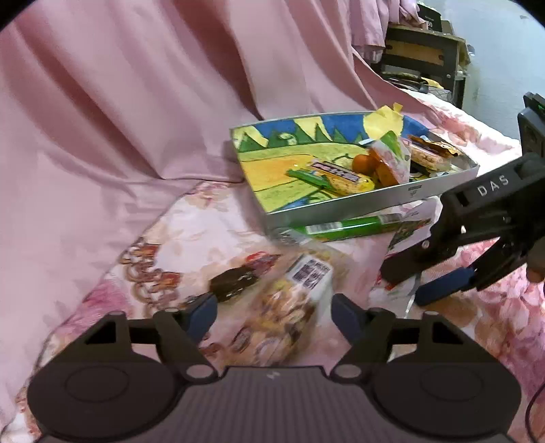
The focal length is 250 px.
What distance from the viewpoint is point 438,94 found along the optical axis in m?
0.511

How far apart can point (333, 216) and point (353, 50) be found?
0.454 m

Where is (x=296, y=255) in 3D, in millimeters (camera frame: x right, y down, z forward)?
(19, 16, 209)

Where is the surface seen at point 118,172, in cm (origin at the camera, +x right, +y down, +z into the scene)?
(-23.2, -9.5, 31.7)

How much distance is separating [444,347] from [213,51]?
0.478 meters

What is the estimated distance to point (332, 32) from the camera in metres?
0.377

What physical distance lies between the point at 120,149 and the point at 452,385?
1.316ft

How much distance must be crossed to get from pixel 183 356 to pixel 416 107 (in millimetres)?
611

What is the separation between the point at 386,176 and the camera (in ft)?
0.946

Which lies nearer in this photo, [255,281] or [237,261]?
[255,281]

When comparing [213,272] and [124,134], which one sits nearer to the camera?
[213,272]

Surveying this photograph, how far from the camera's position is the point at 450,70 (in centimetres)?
58.4

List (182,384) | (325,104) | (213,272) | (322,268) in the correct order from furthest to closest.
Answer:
(325,104), (213,272), (322,268), (182,384)

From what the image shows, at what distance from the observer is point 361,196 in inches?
10.00

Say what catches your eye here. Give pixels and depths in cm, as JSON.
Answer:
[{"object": "dark wrapped snack", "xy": [235, 283], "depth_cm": 20.8}, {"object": "painted metal tray", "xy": [375, 203], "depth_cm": 26.7}, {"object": "dark wooden shelf", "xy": [422, 51], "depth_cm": 62.5}, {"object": "green stick snack", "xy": [347, 227], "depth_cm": 24.9}]

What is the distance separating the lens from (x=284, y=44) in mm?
365

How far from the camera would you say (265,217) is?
0.799 feet

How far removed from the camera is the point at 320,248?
0.696 feet
